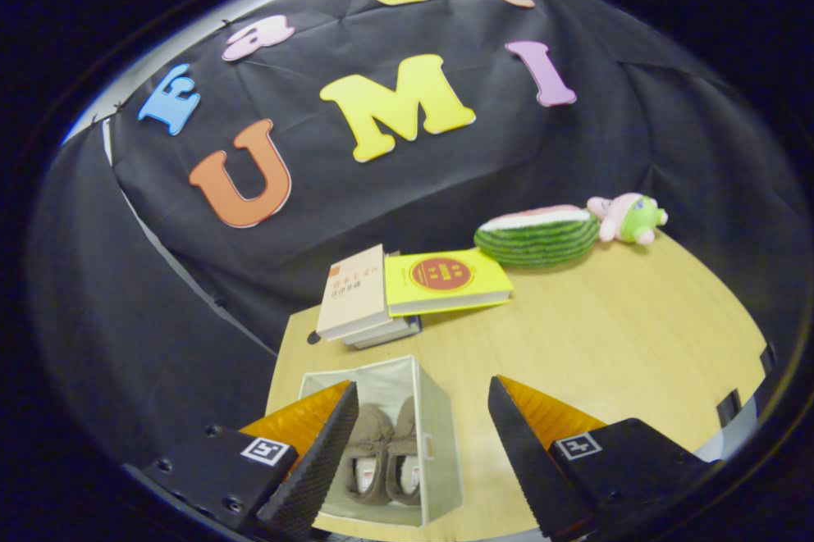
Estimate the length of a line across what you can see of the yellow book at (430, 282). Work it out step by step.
Real span ≈ 27.1 cm
Endpoints: (385, 287), (505, 275)
Span in the image = √((505 − 385)² + (287 − 275)²) = 121 px
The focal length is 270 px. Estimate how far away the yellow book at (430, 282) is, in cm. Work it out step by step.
Distance = focal length × real span ÷ span in the image = 270 × 27.1 ÷ 121 = 60.5 cm
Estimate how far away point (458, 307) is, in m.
0.550
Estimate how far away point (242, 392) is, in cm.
79.2
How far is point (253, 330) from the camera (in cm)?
98.8
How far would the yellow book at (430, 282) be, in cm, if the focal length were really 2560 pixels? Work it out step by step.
Distance = focal length × real span ÷ span in the image = 2560 × 27.1 ÷ 121 = 573.4 cm
